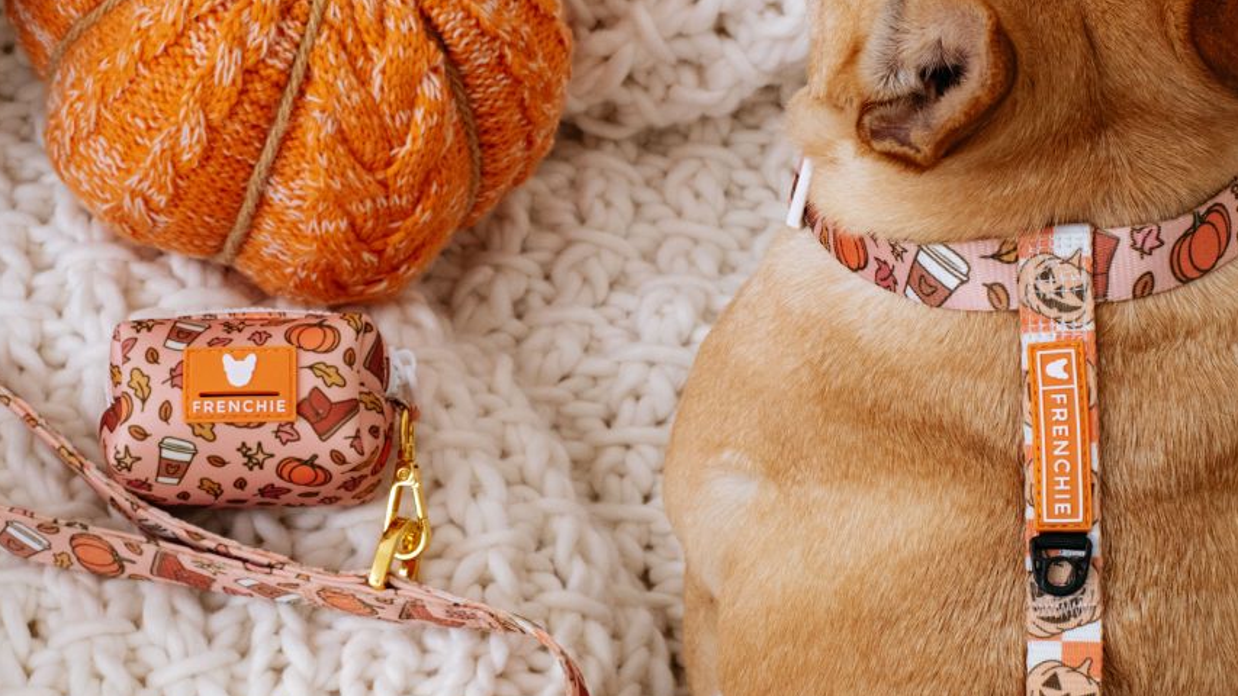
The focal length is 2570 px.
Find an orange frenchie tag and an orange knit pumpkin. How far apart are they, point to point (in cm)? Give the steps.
Orange frenchie tag: pixel (1061, 435), depth ≈ 66.0 cm
Orange knit pumpkin: pixel (293, 26), depth ≈ 76.1 cm
Difference in the image plane ≈ 24.6 cm
Depth difference = 76.1 - 66.0 = 10.1 cm
Total distance = √(difference in the image plane² + depth difference²) = √(24.6² + 10.1²) = 26.6 cm
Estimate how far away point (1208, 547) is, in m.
0.677
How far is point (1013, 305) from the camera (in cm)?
68.2
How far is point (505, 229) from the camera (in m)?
0.889
